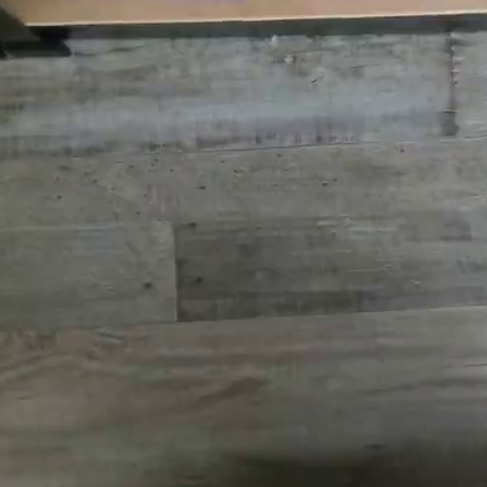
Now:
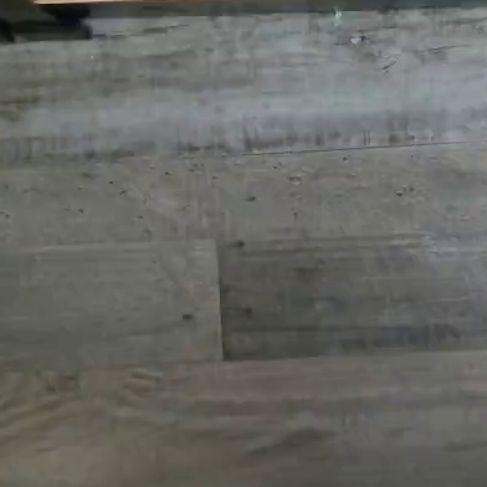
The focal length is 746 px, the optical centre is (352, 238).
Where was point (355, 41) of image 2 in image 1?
[288, 60]
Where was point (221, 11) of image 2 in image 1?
[179, 35]
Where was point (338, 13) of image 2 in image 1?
[274, 37]
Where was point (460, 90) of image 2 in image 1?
[374, 99]
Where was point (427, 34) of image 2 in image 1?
[347, 55]
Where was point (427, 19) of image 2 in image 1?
[347, 43]
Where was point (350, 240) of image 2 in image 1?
[285, 221]
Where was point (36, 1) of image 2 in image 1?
[26, 24]
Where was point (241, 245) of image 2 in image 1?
[194, 225]
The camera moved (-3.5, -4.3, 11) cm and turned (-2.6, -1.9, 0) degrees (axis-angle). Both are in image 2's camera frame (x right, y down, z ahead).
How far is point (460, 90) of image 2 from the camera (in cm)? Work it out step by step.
Match in image 1: (374, 99)
Lens distortion: small
Without the rotation = (374, 99) rotated by (2.6, 1.9, 0) degrees = (399, 63)
Disparity in x = 399 - 460 = -61 px
Pixels from centre = 399 - 352 = 47 px
Depth = (focal length * move right - pixels from centre * move ahead) / disparity = (746 * (-3.5) - 47 * 11) / (-61) = (-2611 - 517) / (-61) = -3128 / (-61) = 51.3 cm
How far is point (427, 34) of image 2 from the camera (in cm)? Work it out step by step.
Match in image 1: (347, 55)
Lens distortion: small
Without the rotation = (347, 55) rotated by (2.6, 1.9, 0) degrees = (372, 19)
Disparity in x = 372 - 427 = -55 px
Pixels from centre = 372 - 352 = 20 px
Depth = (focal length * move right - pixels from centre * move ahead) / disparity = (746 * (-3.5) - 20 * 11) / (-55) = (-2611 - 220) / (-55) = -2831 / (-55) = 51.5 cm
